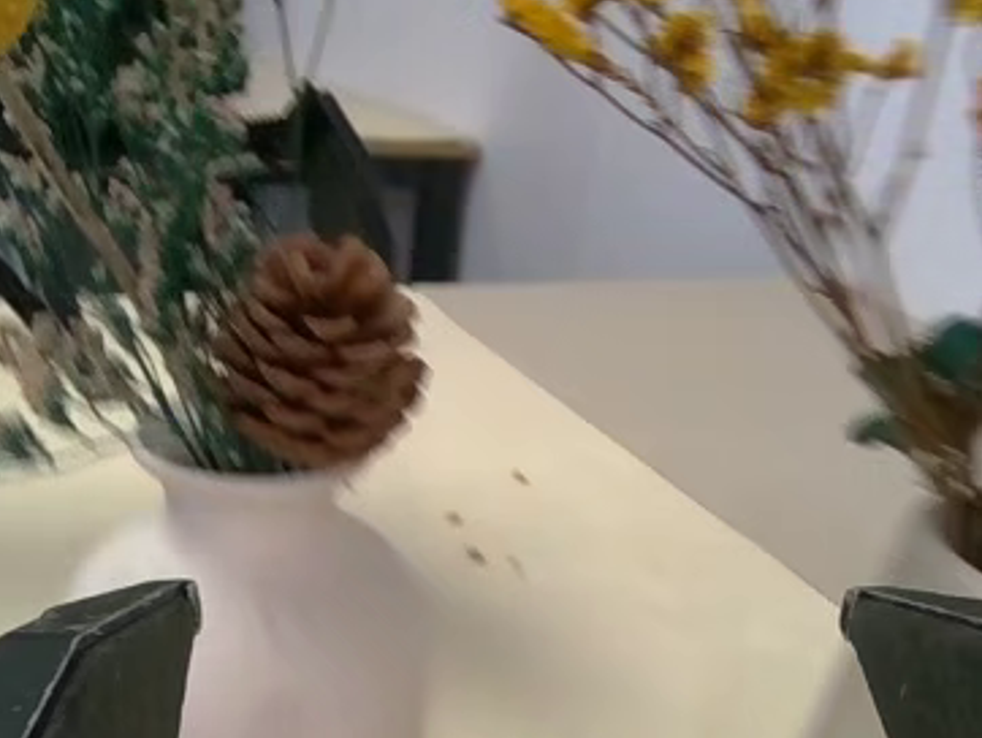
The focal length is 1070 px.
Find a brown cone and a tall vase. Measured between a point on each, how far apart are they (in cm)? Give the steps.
Brown cone: at (313, 348), depth ≈ 18.7 cm
Tall vase: at (313, 647), depth ≈ 20.5 cm
Offset in the image plane ≈ 5.4 cm
Depth offset = 20.5 - 18.7 = 1.8 cm
Distance = √(offset in the image plane² + depth offset²) = √(5.4² + 1.8²) = 5.7 cm
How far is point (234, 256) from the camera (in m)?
0.194
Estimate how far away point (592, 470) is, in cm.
58.3
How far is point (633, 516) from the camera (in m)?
0.541
